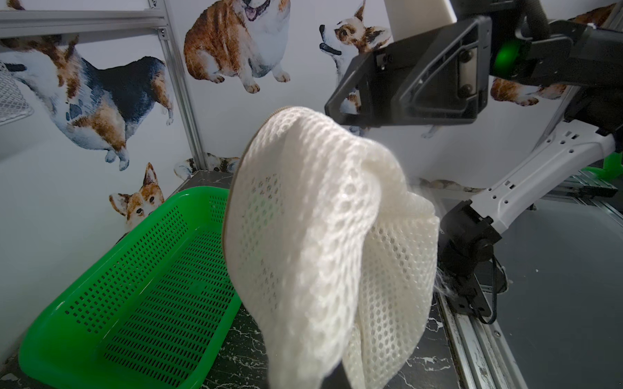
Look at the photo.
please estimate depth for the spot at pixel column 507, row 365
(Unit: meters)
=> Roughly 0.395 m from the viewpoint.
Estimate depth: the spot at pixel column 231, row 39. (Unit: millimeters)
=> Estimated at 615 mm.
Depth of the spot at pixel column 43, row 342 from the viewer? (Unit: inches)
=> 12.2 in, roughly.
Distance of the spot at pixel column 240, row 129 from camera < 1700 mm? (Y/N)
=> Y
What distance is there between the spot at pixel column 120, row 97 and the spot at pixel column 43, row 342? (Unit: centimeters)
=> Roughly 46.1 cm.
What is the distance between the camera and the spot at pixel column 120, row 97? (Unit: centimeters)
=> The depth is 52.7 cm.
